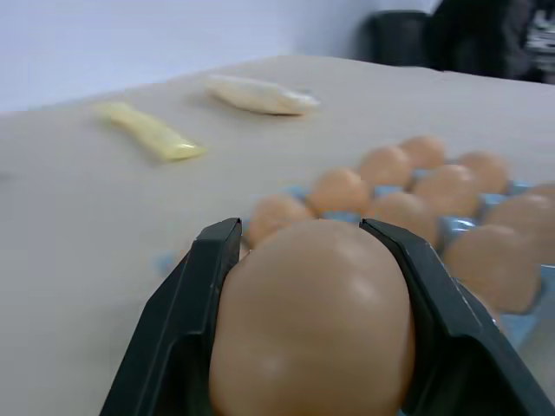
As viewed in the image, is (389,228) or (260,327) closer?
(260,327)

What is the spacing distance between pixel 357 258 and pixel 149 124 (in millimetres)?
383

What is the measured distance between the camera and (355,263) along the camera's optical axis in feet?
0.213

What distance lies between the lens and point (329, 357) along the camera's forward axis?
5.7 centimetres

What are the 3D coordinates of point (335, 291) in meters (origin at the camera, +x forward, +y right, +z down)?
(0.061, 0.010, 0.015)

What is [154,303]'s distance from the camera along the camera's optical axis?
6.4 cm

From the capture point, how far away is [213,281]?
0.218ft

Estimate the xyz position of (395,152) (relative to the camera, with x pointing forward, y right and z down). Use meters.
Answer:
(0.228, 0.079, -0.038)

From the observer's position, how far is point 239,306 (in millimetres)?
64

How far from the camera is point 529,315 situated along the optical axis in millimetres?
156

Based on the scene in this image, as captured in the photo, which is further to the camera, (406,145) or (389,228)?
(406,145)

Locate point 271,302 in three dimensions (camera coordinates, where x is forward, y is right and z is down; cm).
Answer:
(6.2, -0.1, 1.7)

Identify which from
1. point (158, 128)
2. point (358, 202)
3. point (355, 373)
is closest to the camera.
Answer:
point (355, 373)

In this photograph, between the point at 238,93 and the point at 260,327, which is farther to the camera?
the point at 238,93

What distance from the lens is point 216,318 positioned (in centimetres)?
6.4

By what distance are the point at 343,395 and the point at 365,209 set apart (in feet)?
0.513

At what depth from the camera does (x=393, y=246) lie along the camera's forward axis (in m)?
0.076

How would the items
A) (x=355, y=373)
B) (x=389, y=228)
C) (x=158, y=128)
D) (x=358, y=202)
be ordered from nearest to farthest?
1. (x=355, y=373)
2. (x=389, y=228)
3. (x=358, y=202)
4. (x=158, y=128)

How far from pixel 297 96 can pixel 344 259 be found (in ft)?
1.418

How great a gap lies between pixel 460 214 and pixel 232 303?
0.182m

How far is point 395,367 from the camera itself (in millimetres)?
59

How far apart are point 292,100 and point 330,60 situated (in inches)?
19.07
